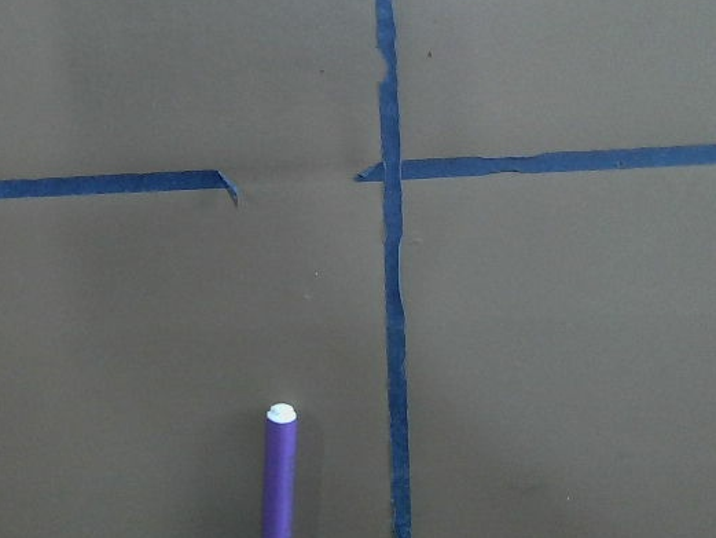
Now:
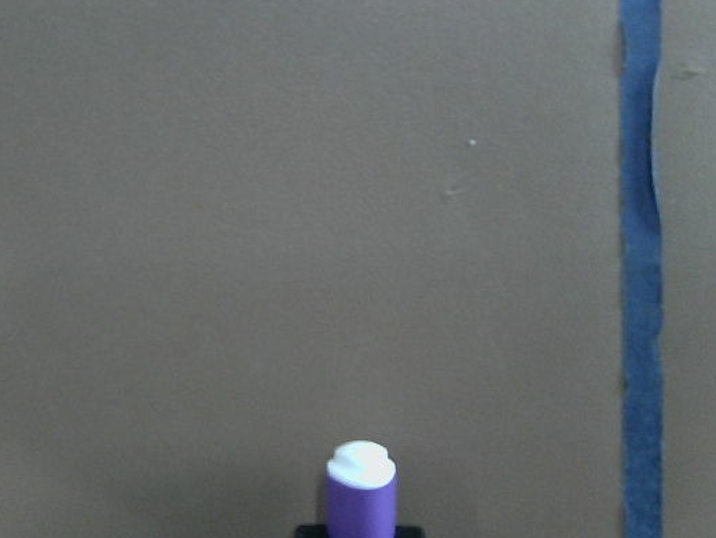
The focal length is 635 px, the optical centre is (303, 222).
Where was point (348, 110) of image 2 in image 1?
[259, 260]
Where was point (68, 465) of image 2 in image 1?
[136, 421]
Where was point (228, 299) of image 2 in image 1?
[207, 345]
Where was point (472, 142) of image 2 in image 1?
[316, 273]
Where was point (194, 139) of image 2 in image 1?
[190, 273]
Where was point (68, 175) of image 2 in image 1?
[133, 289]
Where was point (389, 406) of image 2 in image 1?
[281, 394]
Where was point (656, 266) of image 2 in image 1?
[402, 330]
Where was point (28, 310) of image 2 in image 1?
[116, 350]
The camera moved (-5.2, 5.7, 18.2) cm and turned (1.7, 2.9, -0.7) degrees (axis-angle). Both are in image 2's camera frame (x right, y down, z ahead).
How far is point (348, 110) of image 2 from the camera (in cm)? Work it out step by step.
Match in image 1: (259, 260)
Lens distortion: small
With the camera's turn undone = (259, 260) rotated by (-1.7, -2.9, 0.7) degrees = (226, 278)
Shift in y = 278 - 110 = 168 px
Pixels from centre = 278 - 222 = 56 px
Depth = (focal length * move down - pixels from centre * move ahead) / shift = (635 * 5.7 - 56 * 18.2) / 168 = (3619.5 - 1019.2) / 168 = 2600.3 / 168 = 15.5 cm
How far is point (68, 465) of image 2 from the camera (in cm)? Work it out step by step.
Match in image 1: (136, 421)
Lens distortion: small
With the camera's turn undone = (136, 421) rotated by (-1.7, -2.9, 0.7) degrees = (97, 443)
Shift in x = 97 - 68 = 29 px
Pixels from centre = 97 - 303 = -206 px
Depth = (focal length * move right - pixels from centre * move ahead) / shift = (635 * (-5.2) - (-206) * 18.2) / 29 = (-3302 - (-3749.2)) / 29 = 447.2 / 29 = 15.4 cm
